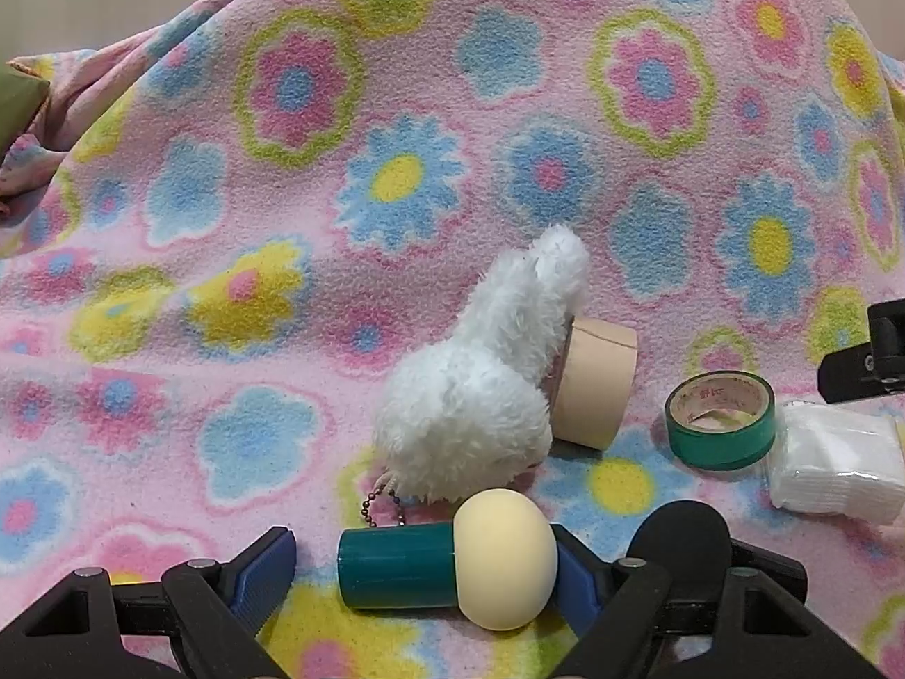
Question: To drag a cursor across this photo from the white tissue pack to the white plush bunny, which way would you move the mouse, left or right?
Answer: Left

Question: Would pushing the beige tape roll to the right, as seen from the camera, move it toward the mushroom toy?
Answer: No

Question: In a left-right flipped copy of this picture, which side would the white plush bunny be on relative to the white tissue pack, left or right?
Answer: Right

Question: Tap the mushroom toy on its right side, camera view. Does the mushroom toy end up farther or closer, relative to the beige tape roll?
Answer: Farther

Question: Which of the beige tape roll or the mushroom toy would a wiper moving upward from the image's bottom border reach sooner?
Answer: The mushroom toy

